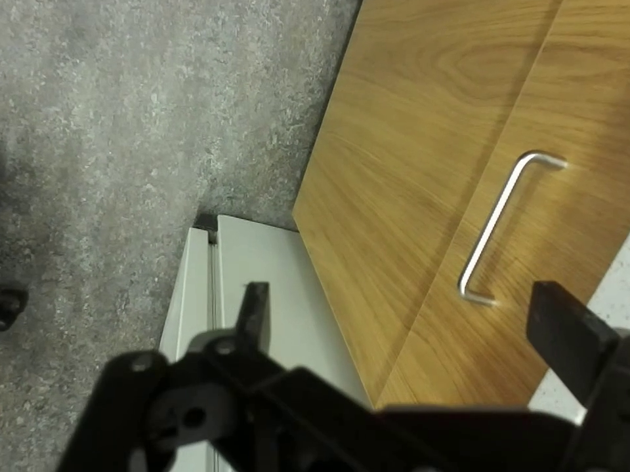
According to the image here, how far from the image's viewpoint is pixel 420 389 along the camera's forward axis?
406mm

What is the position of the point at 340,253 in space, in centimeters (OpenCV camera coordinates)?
(3.6, 2.4, 67.1)

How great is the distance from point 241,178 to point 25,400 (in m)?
0.792

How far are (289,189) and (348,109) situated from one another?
1.138 feet

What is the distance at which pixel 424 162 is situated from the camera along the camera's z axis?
49.4cm

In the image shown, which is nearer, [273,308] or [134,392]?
[134,392]

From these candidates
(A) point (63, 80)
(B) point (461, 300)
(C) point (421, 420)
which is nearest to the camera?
(C) point (421, 420)

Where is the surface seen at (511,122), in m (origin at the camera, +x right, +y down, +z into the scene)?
(0.150, -0.087, 0.372)

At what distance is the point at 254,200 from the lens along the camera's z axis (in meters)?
1.097

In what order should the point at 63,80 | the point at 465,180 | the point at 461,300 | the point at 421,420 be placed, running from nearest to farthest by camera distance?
the point at 421,420 → the point at 461,300 → the point at 465,180 → the point at 63,80

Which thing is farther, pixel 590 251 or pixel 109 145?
pixel 109 145

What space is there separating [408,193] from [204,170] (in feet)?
2.113

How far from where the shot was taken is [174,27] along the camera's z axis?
0.937 m

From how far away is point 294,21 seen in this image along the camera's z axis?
97.0 cm

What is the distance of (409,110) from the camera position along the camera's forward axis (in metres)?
0.556

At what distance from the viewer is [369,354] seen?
1.691 feet

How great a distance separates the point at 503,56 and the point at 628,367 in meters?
0.358

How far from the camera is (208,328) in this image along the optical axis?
656mm

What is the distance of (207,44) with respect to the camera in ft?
3.145

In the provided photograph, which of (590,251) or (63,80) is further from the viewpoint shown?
(63,80)

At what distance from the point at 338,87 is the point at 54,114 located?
0.574 metres

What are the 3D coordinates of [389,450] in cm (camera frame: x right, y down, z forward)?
(1.1, 3.3, 7.5)

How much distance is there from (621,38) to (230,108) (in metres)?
0.823
